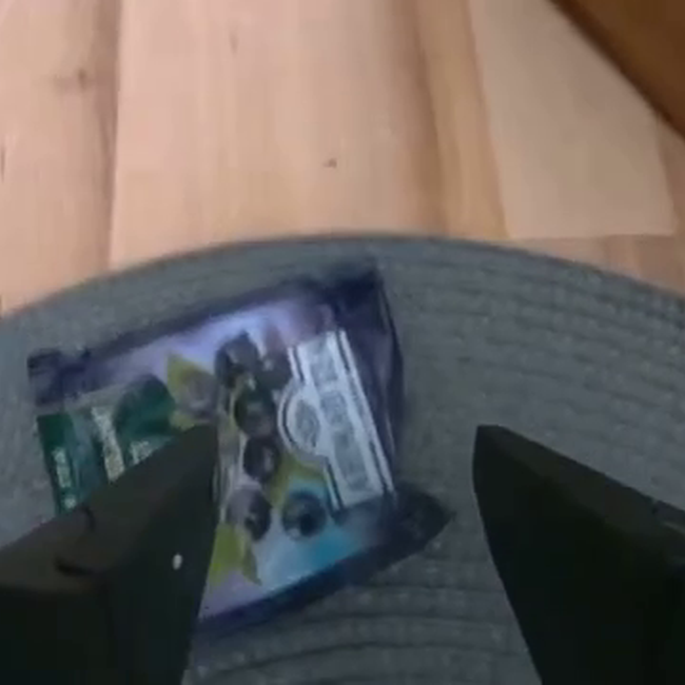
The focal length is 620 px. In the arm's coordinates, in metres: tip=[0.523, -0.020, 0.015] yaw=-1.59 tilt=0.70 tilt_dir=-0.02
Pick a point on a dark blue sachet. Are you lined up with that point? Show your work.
Dark blue sachet: at (234, 457)
Where the gripper would land if lowered vertically: (351, 458)
Gap right in the picture: about -0.022 m
Gap up in the picture: about 0.000 m
Picture right, in the arm's axes = (cos(yaw), sin(yaw)) = (cos(-1.59), sin(-1.59)) = (-0.019, -1.000)
Picture up, in the arm's axes = (-sin(yaw), cos(yaw)) = (1.000, -0.019)
Move = gap right * picture right + gap up * picture up = -0.022 * (-0.019, -1.000) + 0.000 * (1.000, -0.019) = (0.000, 0.022) m
Goal = tip + move = (0.523, -0.020) + (0.000, 0.022) = (0.523, 0.002) m
Length of the move = sqrt(0.000^2 + 0.022^2) = 0.022 m
Lined up (within 0.02 m)? 0.022 >= 0.02, so no
